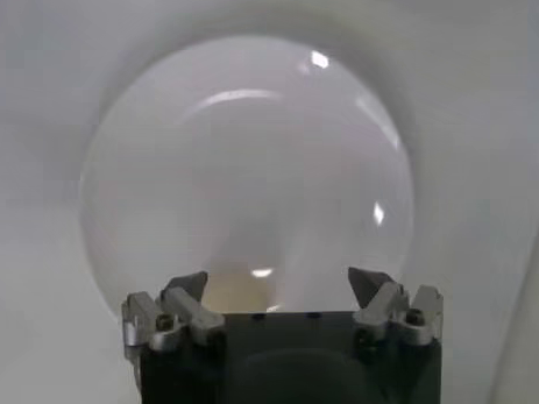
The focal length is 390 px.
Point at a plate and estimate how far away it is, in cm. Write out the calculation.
Position in the image: (245, 174)
Edge pixels: (82, 173), (410, 173)
Apparent span = 410 - 82 = 328 px
Actual span: about 31.1 cm
Depth = focal length * actual span / apparent span = 390 * 31.1 / 328 = 37.0 cm
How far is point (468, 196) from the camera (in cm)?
42.8
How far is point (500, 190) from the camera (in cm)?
43.4
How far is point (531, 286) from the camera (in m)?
0.434
